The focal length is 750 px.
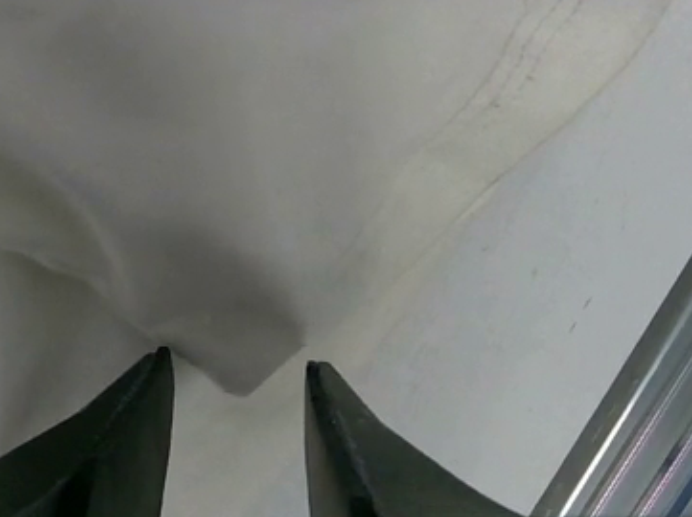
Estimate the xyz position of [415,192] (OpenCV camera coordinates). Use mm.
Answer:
(12, -12, 138)

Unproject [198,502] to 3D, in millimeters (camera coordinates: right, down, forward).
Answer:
(-36, 59, 177)

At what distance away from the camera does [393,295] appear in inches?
7.26

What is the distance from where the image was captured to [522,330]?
0.221m

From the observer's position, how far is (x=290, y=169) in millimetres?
124

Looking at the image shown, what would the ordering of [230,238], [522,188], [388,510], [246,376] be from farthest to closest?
1. [522,188]
2. [246,376]
3. [230,238]
4. [388,510]

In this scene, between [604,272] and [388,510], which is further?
[604,272]

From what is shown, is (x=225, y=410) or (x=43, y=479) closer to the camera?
(x=43, y=479)

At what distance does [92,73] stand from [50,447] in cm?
5.3

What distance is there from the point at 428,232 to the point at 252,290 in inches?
1.41

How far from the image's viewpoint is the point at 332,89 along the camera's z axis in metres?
0.124

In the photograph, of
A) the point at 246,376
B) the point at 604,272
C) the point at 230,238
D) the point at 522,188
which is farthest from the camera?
the point at 604,272

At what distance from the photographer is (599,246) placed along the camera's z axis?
0.736 ft

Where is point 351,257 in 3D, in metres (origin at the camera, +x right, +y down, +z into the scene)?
(0.001, 0.000, 0.137)

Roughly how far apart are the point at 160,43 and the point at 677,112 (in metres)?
0.163

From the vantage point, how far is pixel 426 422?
215 mm

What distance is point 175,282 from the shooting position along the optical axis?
0.127 m

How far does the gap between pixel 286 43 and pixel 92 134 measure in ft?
0.111

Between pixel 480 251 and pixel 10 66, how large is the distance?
0.131 m

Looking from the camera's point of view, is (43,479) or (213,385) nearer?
(43,479)

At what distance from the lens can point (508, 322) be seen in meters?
0.217

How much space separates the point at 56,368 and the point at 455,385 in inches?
4.55

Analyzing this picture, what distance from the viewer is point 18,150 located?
0.102 metres
